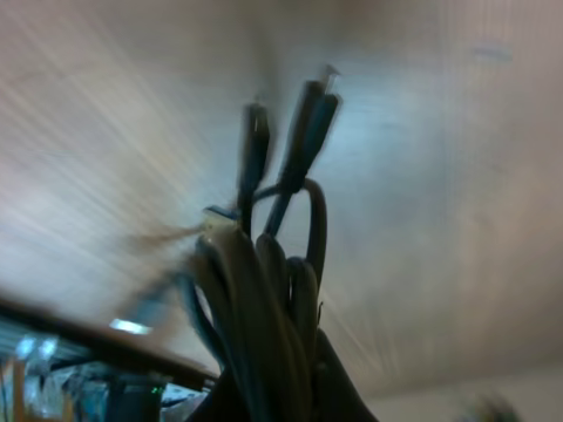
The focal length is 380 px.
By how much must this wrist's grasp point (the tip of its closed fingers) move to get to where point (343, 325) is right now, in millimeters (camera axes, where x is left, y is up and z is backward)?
(-68, -94, -328)

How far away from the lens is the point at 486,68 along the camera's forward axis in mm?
167

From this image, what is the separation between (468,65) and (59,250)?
0.869 ft

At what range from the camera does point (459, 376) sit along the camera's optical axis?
2.340 feet

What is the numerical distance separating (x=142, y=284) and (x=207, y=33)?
0.22 meters

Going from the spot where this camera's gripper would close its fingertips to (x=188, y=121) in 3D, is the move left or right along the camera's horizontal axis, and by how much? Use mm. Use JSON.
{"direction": "left", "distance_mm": 44}

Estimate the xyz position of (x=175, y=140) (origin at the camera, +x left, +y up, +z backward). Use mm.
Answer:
(52, 35, -186)

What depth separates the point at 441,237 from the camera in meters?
0.28

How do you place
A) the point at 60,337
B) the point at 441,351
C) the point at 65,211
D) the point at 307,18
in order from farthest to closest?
the point at 441,351
the point at 60,337
the point at 65,211
the point at 307,18

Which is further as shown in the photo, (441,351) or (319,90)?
(441,351)

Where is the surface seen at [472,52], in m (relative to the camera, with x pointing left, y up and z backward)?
(-0.081, 0.068, -0.159)

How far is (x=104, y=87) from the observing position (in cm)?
16.0

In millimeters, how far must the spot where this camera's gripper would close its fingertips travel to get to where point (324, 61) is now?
117

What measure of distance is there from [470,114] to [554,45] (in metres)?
0.04

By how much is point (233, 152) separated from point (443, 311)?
1.083 feet

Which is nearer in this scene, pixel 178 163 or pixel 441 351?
pixel 178 163

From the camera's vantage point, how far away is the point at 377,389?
0.74m

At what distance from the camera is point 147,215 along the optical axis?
0.23 metres

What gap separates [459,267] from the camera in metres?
0.33

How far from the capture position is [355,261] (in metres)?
0.30

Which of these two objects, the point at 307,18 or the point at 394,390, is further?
the point at 394,390

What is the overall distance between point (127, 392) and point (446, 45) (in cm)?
45.3

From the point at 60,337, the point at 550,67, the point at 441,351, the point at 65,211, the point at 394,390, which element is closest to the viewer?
the point at 550,67

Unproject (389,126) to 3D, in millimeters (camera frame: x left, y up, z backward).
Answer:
(-54, 43, -190)

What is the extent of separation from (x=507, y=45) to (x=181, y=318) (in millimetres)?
334

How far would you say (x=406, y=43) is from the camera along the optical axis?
0.507 feet

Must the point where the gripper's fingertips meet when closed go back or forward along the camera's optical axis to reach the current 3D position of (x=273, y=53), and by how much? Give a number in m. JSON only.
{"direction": "forward", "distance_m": 0.059}
